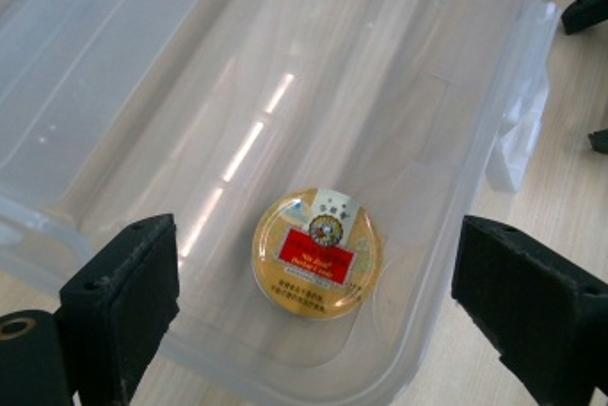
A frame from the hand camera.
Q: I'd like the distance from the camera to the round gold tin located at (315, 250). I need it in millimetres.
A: 205 millimetres.
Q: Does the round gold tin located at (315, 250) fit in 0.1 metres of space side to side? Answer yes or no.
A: Yes.
